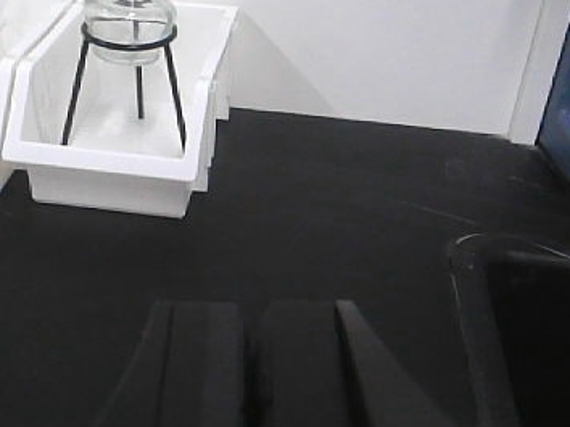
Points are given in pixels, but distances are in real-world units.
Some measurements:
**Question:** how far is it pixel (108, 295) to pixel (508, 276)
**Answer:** 0.318 m.

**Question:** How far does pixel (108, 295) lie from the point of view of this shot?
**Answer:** 0.584 m.

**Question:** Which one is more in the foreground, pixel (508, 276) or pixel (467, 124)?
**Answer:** Pixel (508, 276).

